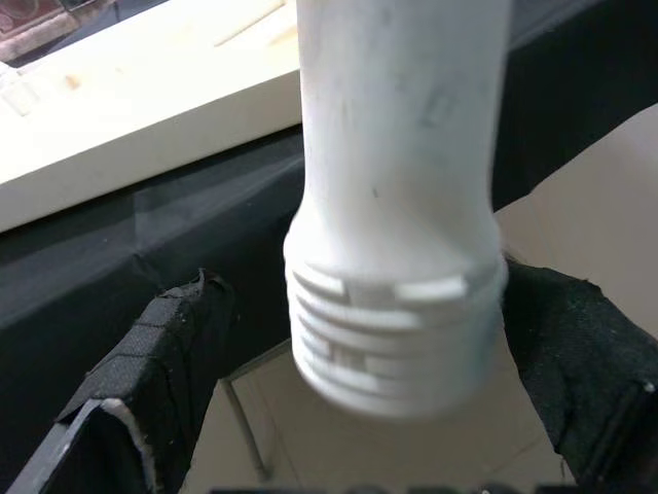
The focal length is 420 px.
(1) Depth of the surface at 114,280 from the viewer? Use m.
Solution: 0.24 m
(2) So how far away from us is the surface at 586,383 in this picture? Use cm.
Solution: 7 cm
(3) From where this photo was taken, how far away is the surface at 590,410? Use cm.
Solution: 7 cm
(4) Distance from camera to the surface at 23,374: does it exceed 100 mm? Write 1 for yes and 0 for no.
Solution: 1
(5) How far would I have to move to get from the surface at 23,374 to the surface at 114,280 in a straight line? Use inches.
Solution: 3 in
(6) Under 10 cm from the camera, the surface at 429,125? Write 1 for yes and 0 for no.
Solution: 1
